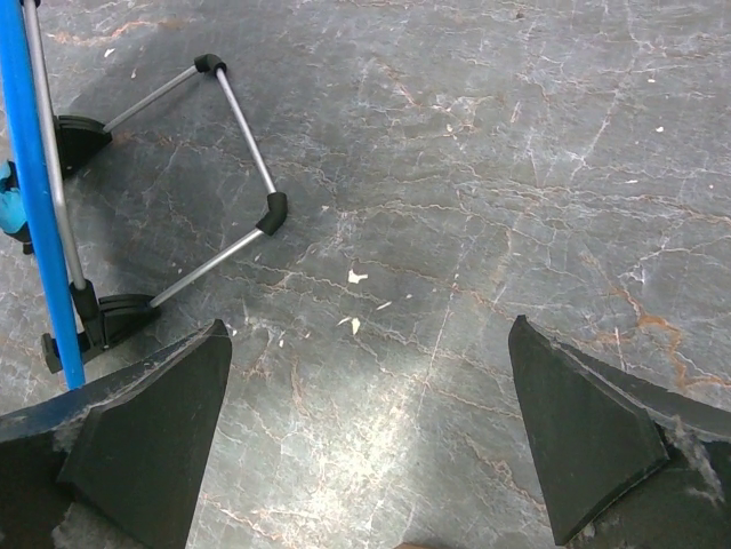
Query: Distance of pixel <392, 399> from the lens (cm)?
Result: 22.5
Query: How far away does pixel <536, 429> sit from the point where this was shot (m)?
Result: 0.123
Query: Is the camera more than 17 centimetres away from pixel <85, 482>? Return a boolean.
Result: false
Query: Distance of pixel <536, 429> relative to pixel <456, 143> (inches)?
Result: 6.6
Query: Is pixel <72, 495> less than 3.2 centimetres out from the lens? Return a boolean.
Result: false
